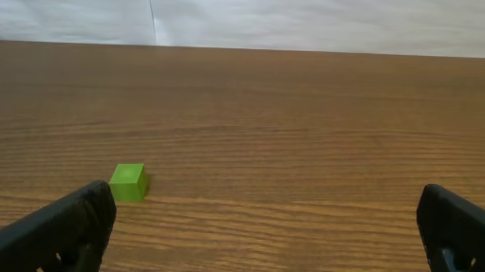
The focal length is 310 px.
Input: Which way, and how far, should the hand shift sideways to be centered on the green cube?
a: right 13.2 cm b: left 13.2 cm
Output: b
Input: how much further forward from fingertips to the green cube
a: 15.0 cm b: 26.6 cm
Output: a
